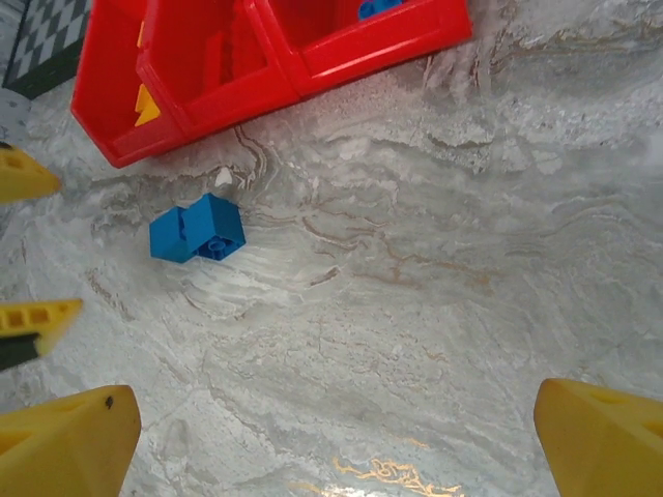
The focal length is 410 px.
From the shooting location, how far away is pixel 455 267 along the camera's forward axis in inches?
8.91

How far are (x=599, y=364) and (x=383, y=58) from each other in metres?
0.204

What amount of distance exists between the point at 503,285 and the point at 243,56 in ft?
0.948

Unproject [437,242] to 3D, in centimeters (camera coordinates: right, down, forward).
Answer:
(6.1, -0.4, 23.5)

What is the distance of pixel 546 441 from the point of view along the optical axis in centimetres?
9.0

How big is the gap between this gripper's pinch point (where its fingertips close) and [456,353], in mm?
140

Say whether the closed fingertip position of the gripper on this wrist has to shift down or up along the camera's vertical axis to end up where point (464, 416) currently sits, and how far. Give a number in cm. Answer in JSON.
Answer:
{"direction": "down", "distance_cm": 5.1}

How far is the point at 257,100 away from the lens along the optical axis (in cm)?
30.3

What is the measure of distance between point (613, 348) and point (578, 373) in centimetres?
1.9

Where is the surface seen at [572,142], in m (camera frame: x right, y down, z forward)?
(0.123, -0.055, 0.207)

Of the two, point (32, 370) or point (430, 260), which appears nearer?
point (430, 260)

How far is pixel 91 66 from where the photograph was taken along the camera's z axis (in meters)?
0.390

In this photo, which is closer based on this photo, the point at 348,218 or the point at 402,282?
the point at 402,282

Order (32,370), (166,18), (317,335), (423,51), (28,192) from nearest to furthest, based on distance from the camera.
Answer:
(423,51)
(317,335)
(28,192)
(166,18)
(32,370)

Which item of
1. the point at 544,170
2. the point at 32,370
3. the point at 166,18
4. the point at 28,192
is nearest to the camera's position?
the point at 544,170

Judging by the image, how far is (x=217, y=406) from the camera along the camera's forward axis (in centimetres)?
30.2

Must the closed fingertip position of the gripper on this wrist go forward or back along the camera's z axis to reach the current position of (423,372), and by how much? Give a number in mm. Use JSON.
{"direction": "forward", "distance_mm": 130}

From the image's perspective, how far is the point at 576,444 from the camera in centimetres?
7.9

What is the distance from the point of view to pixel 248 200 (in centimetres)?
33.3

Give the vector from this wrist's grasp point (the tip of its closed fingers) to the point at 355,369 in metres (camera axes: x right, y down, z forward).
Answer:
(0.013, 0.038, 0.153)

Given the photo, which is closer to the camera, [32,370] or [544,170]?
[544,170]

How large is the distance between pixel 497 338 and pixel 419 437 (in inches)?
2.69

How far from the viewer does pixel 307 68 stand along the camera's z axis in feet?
0.883

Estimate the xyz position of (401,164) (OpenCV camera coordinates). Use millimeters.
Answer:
(44, -55, 260)

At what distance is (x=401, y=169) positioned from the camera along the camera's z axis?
0.260 metres

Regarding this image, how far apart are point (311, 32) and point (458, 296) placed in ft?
0.663

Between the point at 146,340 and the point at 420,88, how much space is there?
12.34 inches
